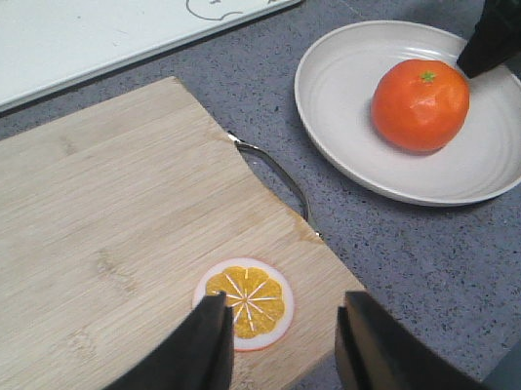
Operator: If the camera rolled a half turn around its lens axis, which side of the image would the orange @ [420, 103] be on, left or right?
Robot: left
Operator: Would pulling the orange @ [420, 103] to the right bring it closer to the centre of the photo?
Robot: no
